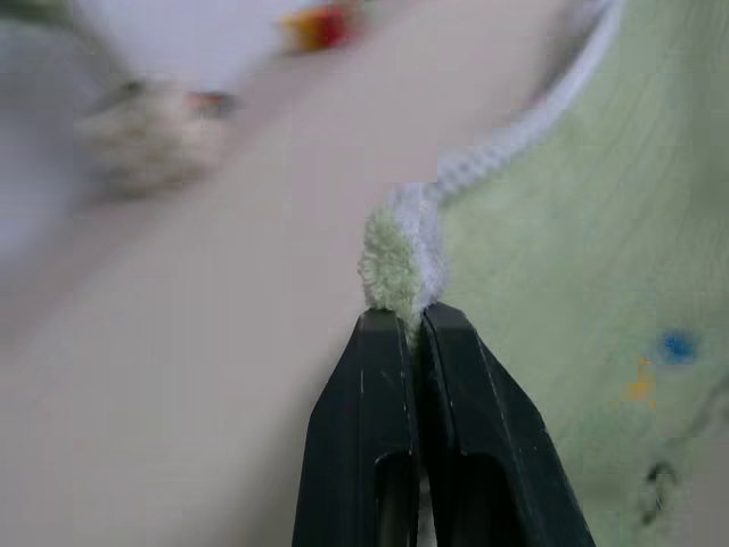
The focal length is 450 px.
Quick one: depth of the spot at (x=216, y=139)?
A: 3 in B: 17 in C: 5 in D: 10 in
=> B
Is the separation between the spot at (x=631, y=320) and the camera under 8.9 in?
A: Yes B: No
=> A
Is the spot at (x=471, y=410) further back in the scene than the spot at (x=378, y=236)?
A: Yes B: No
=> B
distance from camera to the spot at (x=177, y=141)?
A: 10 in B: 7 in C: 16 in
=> C
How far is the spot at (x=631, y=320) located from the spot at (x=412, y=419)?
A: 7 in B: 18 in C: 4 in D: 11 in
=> C
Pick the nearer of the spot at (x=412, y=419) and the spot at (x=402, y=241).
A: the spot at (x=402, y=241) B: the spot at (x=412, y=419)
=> B
